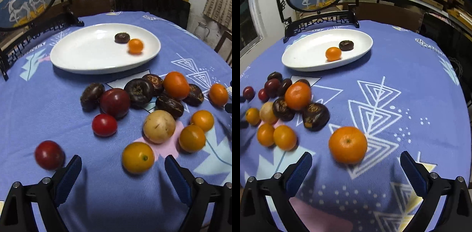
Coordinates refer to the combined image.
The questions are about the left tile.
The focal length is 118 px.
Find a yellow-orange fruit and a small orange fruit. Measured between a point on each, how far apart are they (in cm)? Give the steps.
Yellow-orange fruit: pixel (138, 157), depth ~ 10.9 cm
Small orange fruit: pixel (135, 46), depth ~ 20.7 cm
Difference across the image ~ 19.8 cm
Depth difference = 20.7 - 10.9 = 9.8 cm
Straight-line distance = sqrt(difference across the image**2 + depth difference**2) = sqrt(19.8**2 + 9.8**2) = 22.1 cm
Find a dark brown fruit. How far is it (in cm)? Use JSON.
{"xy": [122, 37], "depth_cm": 23.1}
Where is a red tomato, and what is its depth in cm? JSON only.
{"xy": [49, 155], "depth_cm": 11.1}
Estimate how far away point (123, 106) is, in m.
0.14
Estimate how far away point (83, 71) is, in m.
0.16
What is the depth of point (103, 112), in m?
0.17
